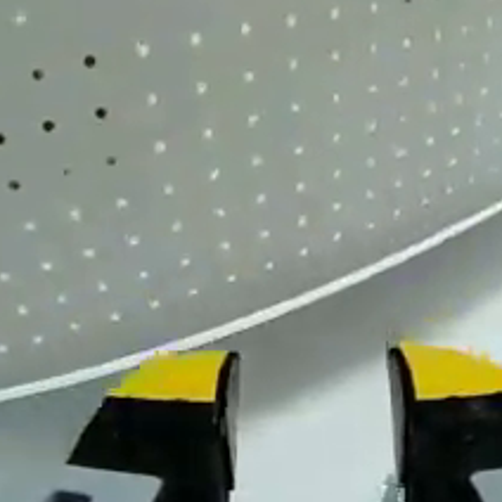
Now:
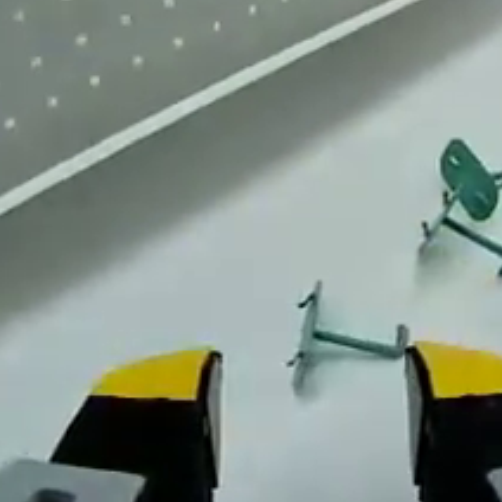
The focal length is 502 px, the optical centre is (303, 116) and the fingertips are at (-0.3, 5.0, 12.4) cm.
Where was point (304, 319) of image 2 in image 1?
[385, 493]
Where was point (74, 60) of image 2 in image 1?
[169, 244]
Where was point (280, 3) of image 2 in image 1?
[364, 200]
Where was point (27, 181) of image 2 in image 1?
[142, 350]
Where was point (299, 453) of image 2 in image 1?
out of view
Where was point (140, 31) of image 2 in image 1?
[232, 223]
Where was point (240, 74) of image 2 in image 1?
[329, 284]
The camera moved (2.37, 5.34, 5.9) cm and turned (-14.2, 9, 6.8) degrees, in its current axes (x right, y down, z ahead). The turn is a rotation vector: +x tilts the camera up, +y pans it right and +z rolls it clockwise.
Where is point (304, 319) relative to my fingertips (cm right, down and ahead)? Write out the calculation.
Match in image 1: (385, 493)
Lens distortion: too large to triangulate
Estimated depth ≈ 18.9 cm
Right of the camera ≈ 0.0 cm
Down from the camera ≈ 8.1 cm
From the fingertips = (right, down, depth) - fingertips = (0.0, 8.1, 18.9) - (-0.3, 5.0, 12.4) = (0.3, 3.1, 6.5) cm
Would the fingertips close on that exact spot? no
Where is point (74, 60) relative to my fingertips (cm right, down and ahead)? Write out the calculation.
Match in image 1: (169, 244)
Lens distortion: too large to triangulate
Estimated depth ≈ 23.6 cm
Right of the camera ≈ -11.7 cm
Down from the camera ≈ -2.8 cm
From the fingertips = (right, down, depth) - fingertips = (-11.7, -2.8, 23.6) - (-0.3, 5.0, 12.4) = (-11.4, -7.8, 11.2) cm
Would the fingertips close on that exact spot? no
